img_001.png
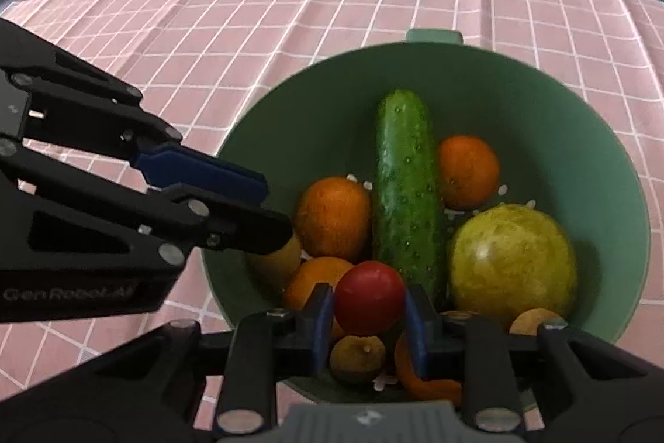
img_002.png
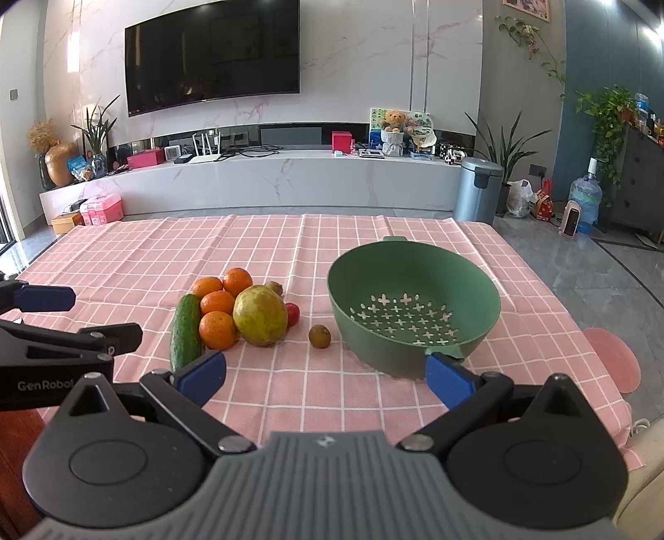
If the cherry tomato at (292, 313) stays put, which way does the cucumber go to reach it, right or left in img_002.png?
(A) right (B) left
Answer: A
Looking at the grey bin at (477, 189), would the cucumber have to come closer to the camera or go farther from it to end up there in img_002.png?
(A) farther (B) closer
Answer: A
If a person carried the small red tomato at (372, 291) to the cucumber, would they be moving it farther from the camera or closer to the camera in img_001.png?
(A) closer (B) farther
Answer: B
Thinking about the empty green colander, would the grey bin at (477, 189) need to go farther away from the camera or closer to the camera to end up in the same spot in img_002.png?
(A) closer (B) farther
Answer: A
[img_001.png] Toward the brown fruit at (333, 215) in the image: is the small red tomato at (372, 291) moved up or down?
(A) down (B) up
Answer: B
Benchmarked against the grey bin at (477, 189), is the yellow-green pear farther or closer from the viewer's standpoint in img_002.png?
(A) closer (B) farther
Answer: A
